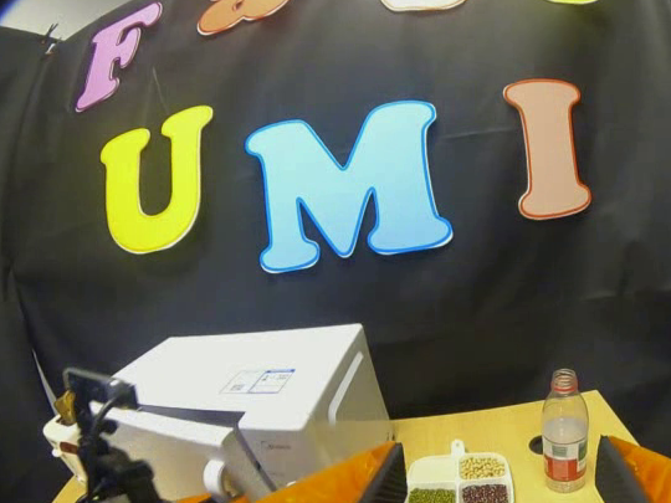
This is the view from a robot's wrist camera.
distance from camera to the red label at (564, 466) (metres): 0.33
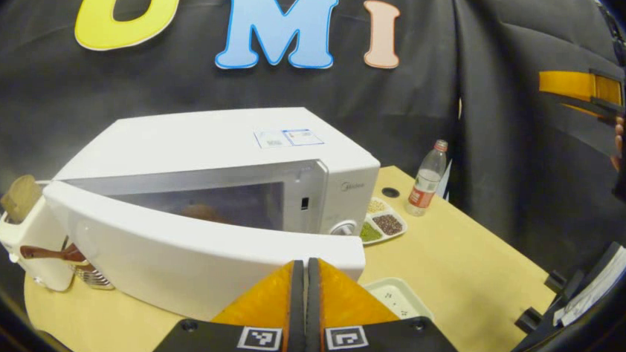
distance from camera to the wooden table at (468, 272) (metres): 0.42
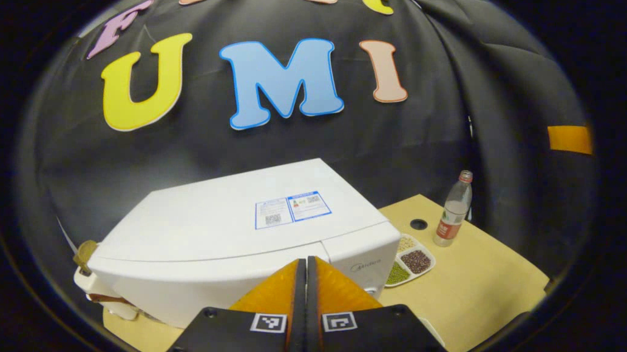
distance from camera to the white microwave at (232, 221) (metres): 0.21
